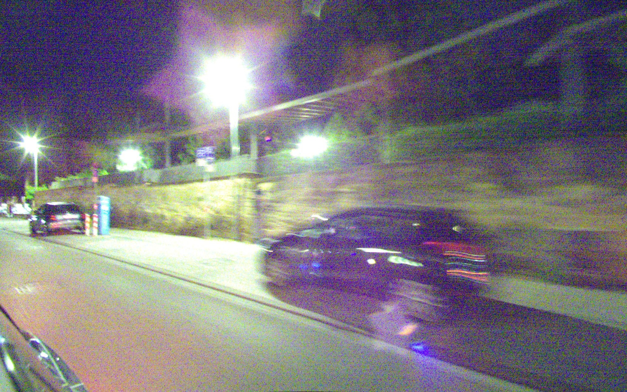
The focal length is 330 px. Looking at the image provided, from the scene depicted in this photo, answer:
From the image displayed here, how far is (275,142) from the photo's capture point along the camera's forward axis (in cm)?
2771

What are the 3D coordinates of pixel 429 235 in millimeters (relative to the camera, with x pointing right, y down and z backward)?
(1542, 503, -4162)

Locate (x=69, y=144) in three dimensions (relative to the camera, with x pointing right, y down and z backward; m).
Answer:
(-27.59, -5.62, -37.59)

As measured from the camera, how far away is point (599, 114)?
795cm

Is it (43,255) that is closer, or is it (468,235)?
(468,235)

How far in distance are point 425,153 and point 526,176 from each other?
3.18 meters

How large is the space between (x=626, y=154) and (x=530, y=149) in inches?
57.3

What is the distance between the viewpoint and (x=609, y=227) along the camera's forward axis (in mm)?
5849

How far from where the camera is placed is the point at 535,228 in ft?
21.4

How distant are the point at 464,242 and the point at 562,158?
414cm

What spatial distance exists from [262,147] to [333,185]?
20.5 metres

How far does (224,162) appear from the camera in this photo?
15.0 meters

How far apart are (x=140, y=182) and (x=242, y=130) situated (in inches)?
481

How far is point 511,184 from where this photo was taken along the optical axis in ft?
22.6

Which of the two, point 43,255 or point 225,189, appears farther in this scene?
point 225,189

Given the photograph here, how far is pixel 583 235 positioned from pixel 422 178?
3323 mm

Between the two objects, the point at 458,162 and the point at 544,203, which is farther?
the point at 458,162

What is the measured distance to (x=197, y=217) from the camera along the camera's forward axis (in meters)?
14.3

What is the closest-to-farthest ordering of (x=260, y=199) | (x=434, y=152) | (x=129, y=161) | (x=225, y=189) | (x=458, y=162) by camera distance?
(x=458, y=162), (x=434, y=152), (x=260, y=199), (x=225, y=189), (x=129, y=161)

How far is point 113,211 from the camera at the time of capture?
62.5 ft

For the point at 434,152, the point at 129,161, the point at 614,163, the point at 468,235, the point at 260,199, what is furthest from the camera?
the point at 129,161

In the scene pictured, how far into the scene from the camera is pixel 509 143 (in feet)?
26.9

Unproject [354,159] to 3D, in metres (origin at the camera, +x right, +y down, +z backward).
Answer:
(1.59, -1.17, -11.24)
